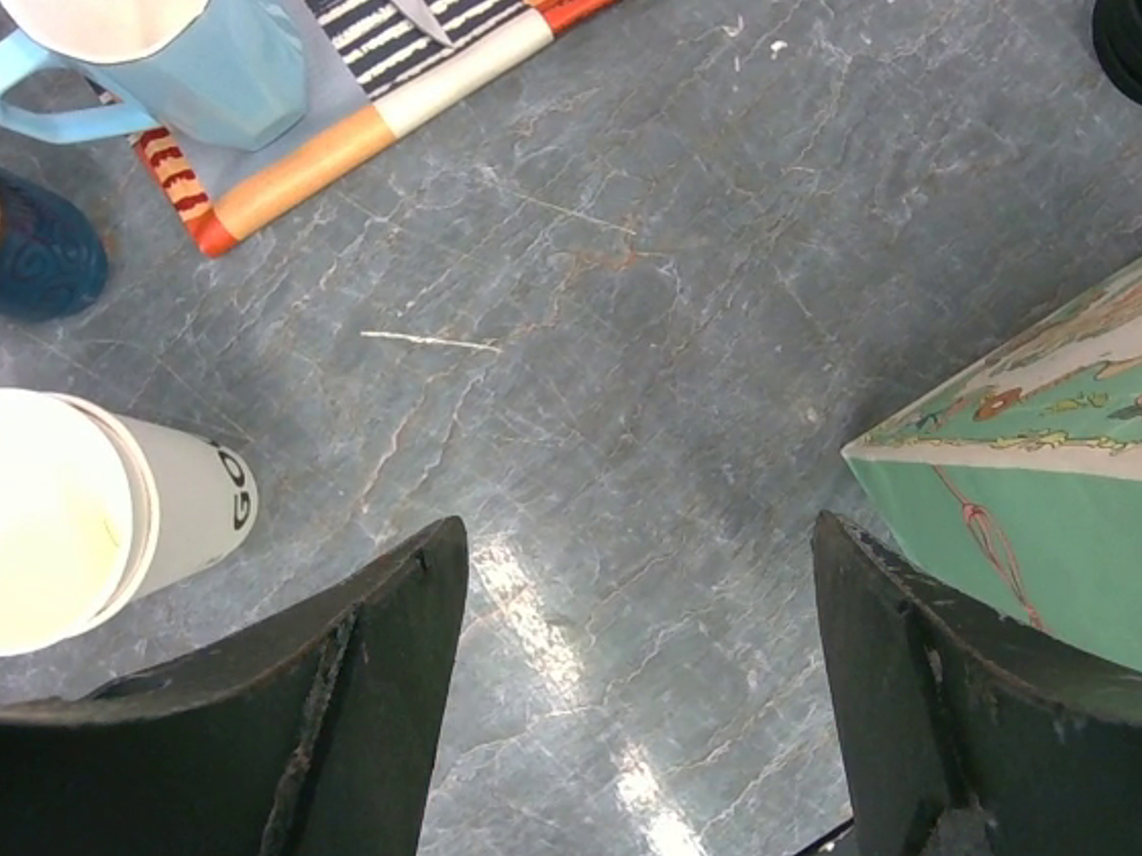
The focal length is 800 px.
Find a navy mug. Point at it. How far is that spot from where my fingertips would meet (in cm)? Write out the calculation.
Where the fingertips would meet: at (638, 535), depth ≈ 14.9 cm
Navy mug: at (45, 257), depth ≈ 34.1 cm
Forward = object depth - fingertip depth = 34.1 - 14.9 = 19.2 cm
Right of the fingertips ≈ -25.8 cm
Down from the fingertips ≈ -9.5 cm
Straight-line distance = √(forward² + right² + down²) = √(19.2² + (-25.8)² + (-9.5)²) = 33.5 cm
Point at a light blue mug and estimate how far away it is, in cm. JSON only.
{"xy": [221, 80], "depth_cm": 31.9}
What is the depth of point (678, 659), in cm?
39.5
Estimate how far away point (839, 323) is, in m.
0.404
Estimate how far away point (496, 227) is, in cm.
40.0
